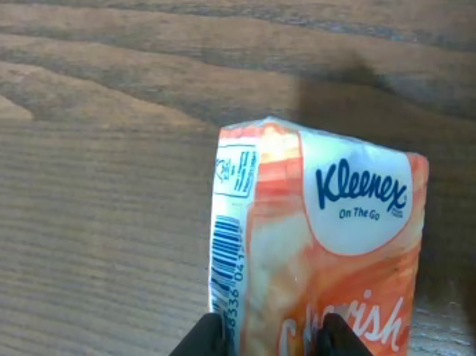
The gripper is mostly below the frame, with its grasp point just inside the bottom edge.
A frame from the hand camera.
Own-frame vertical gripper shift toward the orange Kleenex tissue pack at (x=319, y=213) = Up.
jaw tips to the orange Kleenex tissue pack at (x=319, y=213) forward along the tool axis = 0.8 cm.
